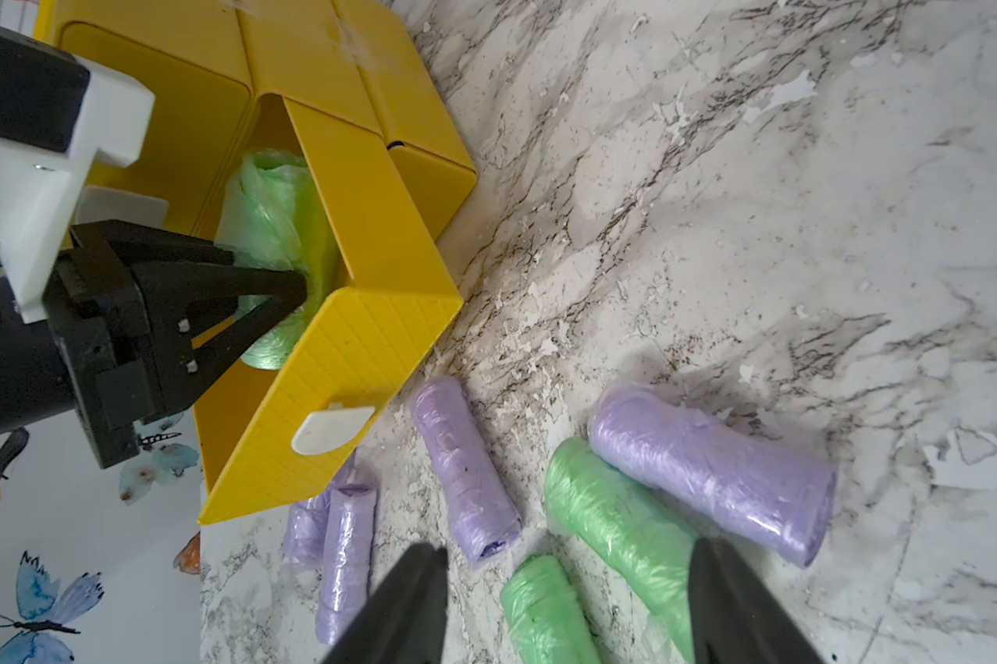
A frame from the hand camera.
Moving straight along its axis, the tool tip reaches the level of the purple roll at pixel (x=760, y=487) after 8.2 centimeters.
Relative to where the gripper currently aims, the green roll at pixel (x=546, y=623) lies 0.5 centimeters left and 17.5 centimeters down.
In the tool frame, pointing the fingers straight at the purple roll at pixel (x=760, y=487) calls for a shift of 7.7 centimeters right and 6.6 centimeters down.
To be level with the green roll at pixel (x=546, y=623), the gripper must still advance 10.1 centimeters.
